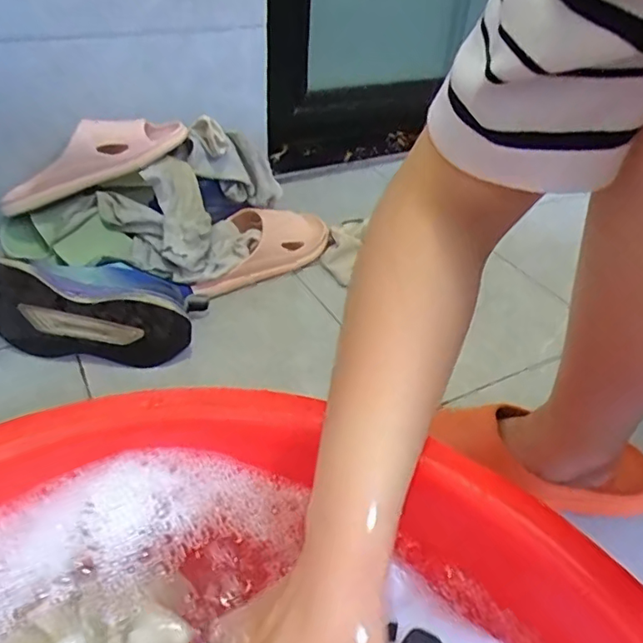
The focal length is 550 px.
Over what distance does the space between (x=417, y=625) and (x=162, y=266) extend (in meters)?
0.56

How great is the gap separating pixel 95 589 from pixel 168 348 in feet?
1.11

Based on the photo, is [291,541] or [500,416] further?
[500,416]

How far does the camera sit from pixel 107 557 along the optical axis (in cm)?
30.7

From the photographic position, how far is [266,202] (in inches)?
33.58

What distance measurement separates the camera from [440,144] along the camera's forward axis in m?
0.29

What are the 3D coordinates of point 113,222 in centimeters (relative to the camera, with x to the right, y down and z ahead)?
(-27.1, -12.8, 71.6)

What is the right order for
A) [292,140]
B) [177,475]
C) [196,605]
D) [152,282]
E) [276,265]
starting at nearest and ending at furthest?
[196,605] < [177,475] < [152,282] < [276,265] < [292,140]

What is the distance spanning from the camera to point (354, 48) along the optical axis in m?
1.10

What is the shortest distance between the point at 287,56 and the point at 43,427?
0.79 meters

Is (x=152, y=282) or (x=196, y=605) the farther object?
(x=152, y=282)

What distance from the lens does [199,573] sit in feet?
1.03

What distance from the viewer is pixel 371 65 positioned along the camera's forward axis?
1.15 meters

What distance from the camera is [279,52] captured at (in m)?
0.89

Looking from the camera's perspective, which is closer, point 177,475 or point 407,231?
point 407,231

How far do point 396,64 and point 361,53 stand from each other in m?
0.10

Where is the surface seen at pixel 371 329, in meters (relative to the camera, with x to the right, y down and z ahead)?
(0.027, 0.004, 0.298)

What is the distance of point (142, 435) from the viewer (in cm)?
35.4

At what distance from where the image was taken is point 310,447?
353 mm

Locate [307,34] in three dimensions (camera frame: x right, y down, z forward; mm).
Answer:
(-25, -514, 992)

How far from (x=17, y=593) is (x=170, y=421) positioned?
123mm

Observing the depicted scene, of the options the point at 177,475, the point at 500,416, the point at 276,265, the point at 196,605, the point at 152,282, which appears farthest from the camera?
the point at 276,265

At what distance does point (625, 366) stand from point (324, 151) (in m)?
0.83
